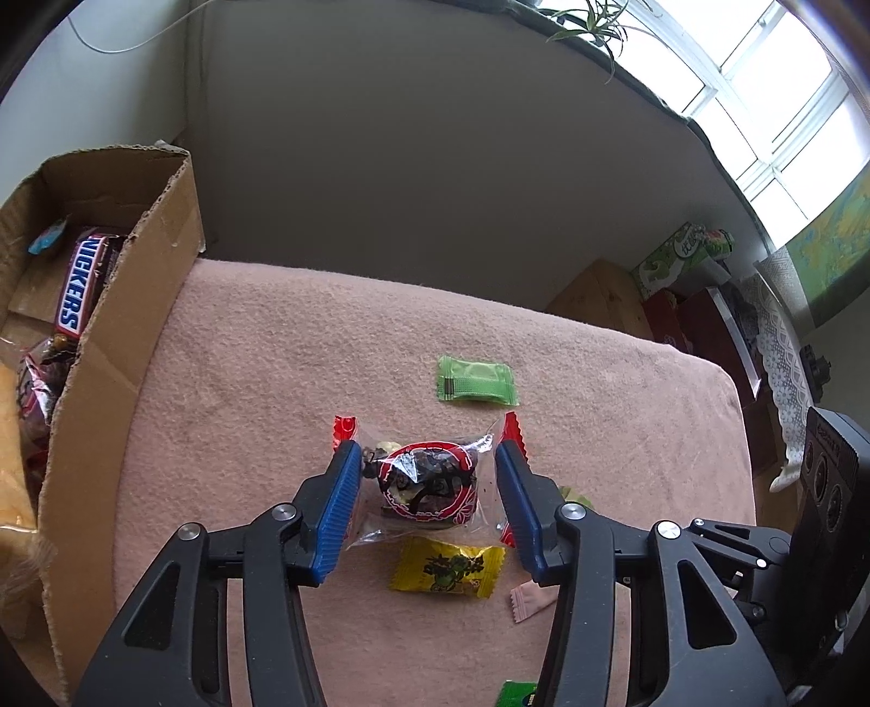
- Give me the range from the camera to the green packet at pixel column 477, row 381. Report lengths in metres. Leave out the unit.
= 0.178
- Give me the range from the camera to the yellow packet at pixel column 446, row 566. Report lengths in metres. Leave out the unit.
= 0.128
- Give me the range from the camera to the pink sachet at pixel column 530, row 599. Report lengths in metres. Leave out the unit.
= 0.137
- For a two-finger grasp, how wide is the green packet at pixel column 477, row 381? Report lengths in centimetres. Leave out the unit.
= 2.2
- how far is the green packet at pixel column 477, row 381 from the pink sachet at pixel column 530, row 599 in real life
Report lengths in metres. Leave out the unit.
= 0.124
